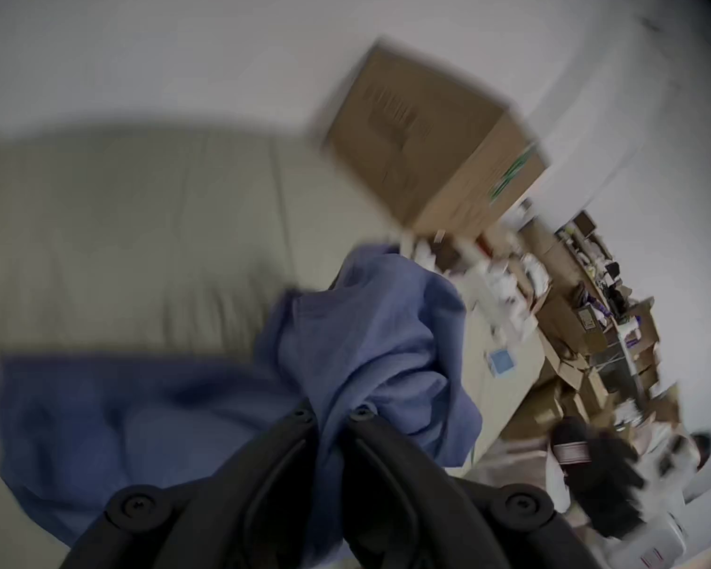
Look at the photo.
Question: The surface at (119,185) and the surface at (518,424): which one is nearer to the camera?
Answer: The surface at (119,185)

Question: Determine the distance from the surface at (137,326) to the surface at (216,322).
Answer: 11.1 centimeters

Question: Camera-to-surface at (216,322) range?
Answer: 33.1 centimeters

